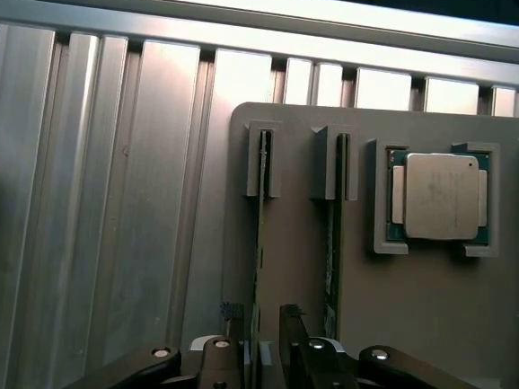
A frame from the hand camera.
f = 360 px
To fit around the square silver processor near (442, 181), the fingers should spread 38 mm.
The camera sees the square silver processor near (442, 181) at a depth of 174 mm.
